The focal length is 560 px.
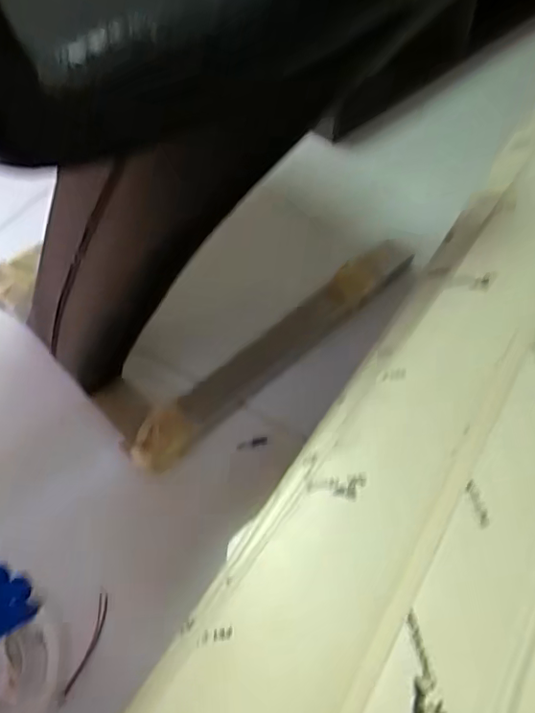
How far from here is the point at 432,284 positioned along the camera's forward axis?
0.616m

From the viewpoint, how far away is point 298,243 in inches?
40.94

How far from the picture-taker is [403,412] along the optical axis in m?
0.495

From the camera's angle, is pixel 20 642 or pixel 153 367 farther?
pixel 153 367

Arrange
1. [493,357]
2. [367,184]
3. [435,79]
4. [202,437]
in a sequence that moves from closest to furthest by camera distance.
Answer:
[493,357]
[202,437]
[367,184]
[435,79]

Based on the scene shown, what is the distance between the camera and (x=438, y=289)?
593 mm

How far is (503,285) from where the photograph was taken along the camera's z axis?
0.579m

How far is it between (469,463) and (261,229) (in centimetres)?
70.5

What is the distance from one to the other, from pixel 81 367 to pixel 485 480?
1.671ft

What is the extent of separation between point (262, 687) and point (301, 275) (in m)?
0.811

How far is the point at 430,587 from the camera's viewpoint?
34.5cm

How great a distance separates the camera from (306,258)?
1065 mm

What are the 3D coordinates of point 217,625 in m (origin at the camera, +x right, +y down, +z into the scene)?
(-0.037, 0.197, 0.407)

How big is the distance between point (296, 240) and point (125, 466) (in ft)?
1.855

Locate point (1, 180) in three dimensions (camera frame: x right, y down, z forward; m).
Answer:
(-0.442, -0.292, 0.923)

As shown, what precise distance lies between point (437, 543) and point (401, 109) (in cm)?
94.1

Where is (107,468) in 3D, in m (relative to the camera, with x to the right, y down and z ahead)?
(-0.186, 0.130, 0.646)

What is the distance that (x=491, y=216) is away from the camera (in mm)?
642

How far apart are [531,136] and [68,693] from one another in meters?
0.849

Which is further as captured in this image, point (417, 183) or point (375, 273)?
point (417, 183)

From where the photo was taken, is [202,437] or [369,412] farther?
[202,437]

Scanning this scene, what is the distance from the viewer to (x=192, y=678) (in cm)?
39.2

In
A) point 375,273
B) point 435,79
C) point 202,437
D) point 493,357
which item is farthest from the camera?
point 435,79
